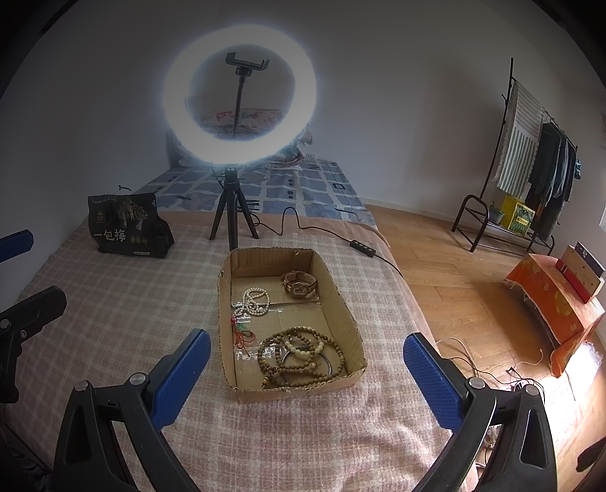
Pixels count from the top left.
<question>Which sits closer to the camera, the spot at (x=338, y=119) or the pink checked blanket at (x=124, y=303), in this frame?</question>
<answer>Comparing the spot at (x=338, y=119) with the pink checked blanket at (x=124, y=303), the nearer to the camera is the pink checked blanket at (x=124, y=303).</answer>
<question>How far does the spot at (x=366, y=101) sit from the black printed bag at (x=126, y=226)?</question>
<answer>The estimated distance from the spot at (x=366, y=101) to the black printed bag at (x=126, y=226) is 165.9cm.</answer>
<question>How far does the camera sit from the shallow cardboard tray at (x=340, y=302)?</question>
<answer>The shallow cardboard tray at (x=340, y=302) lies at roughly 34.8cm from the camera.</answer>
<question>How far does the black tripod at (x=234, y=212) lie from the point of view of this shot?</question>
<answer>The distance from the camera to the black tripod at (x=234, y=212) is 44.7cm.</answer>
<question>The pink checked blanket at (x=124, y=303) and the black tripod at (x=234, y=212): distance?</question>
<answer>The vector from the pink checked blanket at (x=124, y=303) to the black tripod at (x=234, y=212) has a length of 28.7cm.</answer>
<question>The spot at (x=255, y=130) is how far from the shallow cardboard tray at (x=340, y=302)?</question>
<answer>Measured point to point, the shallow cardboard tray at (x=340, y=302) and the spot at (x=255, y=130) are 103.2cm apart.</answer>
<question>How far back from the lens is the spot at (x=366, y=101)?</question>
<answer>Seen from the camera, the spot at (x=366, y=101) lies at a depth of 134.2cm.</answer>
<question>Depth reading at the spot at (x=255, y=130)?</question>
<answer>The range from the camera to the spot at (x=255, y=130) is 101.6cm.</answer>
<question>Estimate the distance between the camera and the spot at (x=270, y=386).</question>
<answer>The spot at (x=270, y=386) has a depth from the camera of 27.0cm.</answer>
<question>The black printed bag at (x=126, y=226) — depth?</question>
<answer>The black printed bag at (x=126, y=226) sits 41.4cm from the camera.</answer>
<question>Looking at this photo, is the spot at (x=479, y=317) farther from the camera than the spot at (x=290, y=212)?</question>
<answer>yes</answer>
